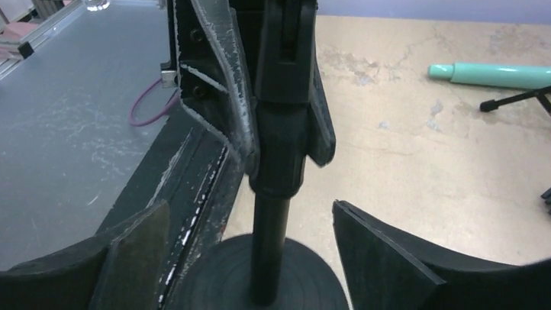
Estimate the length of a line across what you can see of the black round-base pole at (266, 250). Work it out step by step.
Actual span ≈ 1.4 cm
Endpoints: (252, 249), (282, 252)
Apparent span = sqrt((282 - 252)^2 + (252 - 249)^2) = 30 px
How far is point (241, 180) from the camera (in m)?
0.445
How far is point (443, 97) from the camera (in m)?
0.521
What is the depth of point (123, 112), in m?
0.550
